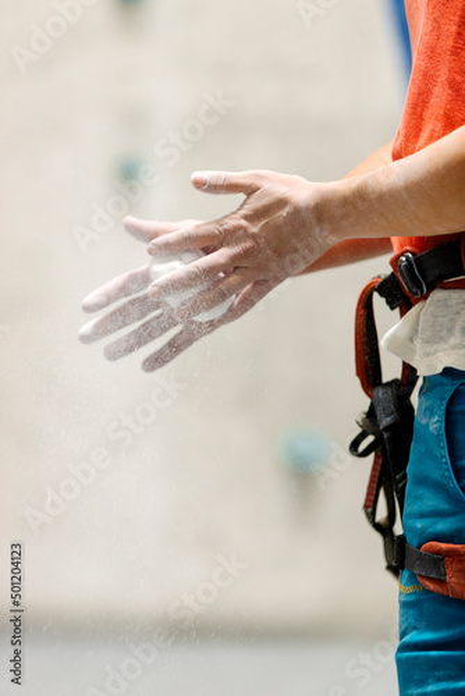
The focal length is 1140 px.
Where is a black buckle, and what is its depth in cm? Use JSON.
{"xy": [411, 276], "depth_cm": 129.3}
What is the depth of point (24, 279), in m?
1.598
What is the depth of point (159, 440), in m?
1.724
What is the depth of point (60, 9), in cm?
191.8
